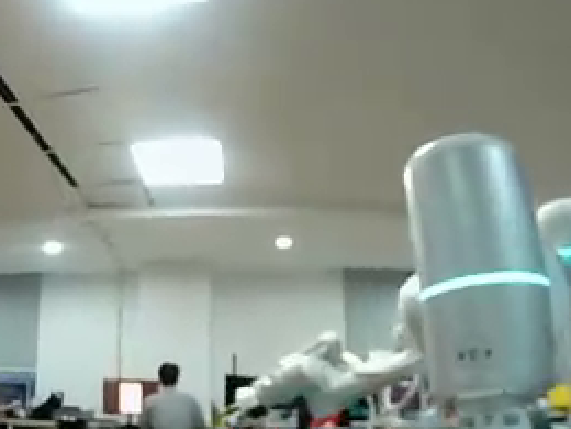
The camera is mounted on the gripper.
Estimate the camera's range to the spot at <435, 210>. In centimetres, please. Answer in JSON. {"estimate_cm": 31.6}
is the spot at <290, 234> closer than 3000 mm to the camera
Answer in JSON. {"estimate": false}
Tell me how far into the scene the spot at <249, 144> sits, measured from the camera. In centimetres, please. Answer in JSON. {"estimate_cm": 309.8}
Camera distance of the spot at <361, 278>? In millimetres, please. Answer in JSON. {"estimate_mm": 4940}
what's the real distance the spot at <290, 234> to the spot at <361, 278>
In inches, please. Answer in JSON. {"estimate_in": 41.7}
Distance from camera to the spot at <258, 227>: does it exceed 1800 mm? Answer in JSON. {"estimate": true}
